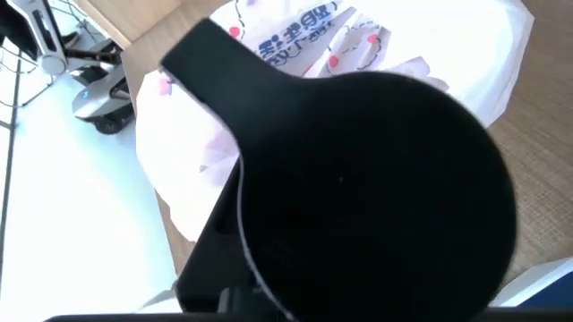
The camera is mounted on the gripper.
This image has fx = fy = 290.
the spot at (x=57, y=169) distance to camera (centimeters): 153.2
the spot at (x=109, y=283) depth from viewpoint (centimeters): 111.3
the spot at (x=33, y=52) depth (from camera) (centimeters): 144.5
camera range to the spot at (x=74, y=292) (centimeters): 111.5
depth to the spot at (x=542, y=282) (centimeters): 12.4
